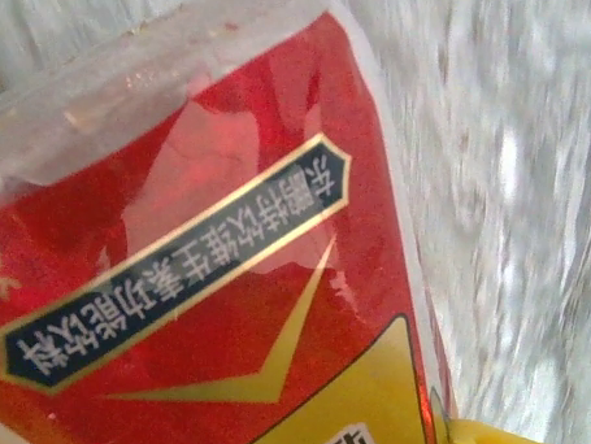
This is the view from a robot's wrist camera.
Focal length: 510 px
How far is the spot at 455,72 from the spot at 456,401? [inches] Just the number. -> 6.3
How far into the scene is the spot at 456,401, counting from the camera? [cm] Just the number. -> 25.8
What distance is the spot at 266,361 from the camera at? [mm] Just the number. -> 63
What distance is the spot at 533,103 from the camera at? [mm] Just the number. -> 226
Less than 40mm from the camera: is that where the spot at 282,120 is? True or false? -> false
